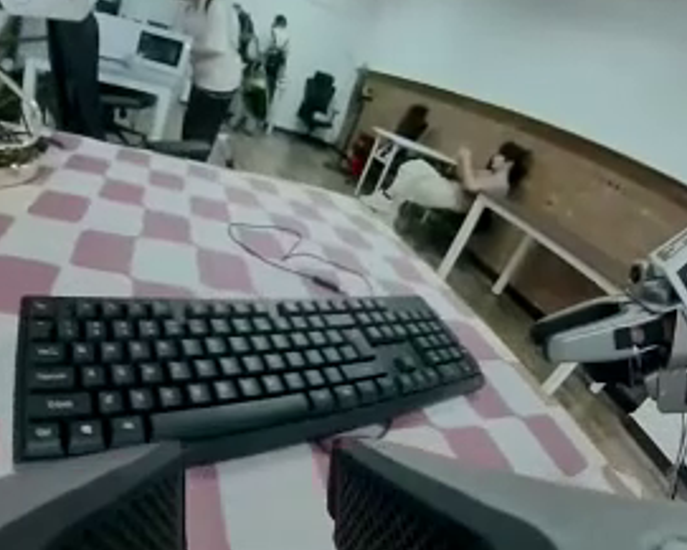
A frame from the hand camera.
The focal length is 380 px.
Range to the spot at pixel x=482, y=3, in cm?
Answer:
370cm
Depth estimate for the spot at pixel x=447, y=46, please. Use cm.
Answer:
415cm
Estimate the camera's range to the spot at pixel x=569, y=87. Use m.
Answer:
2.96m
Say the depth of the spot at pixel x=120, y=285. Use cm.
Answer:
34cm
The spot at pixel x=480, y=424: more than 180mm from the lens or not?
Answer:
yes
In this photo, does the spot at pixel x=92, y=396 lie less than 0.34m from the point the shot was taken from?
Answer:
yes
